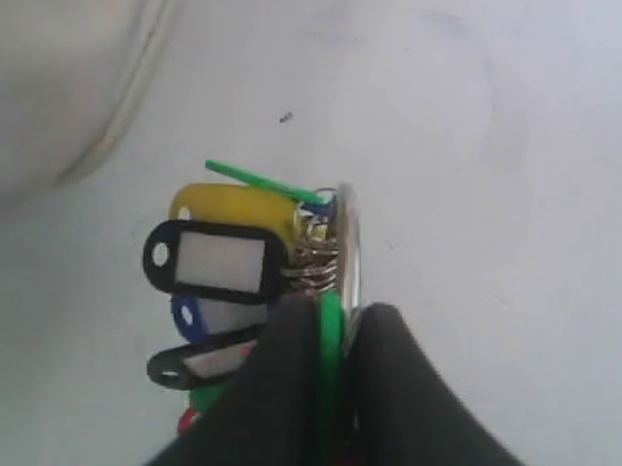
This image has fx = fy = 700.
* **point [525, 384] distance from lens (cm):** 36
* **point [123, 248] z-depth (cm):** 28
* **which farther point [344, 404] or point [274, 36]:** point [274, 36]
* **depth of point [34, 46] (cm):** 25
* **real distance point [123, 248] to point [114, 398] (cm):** 6
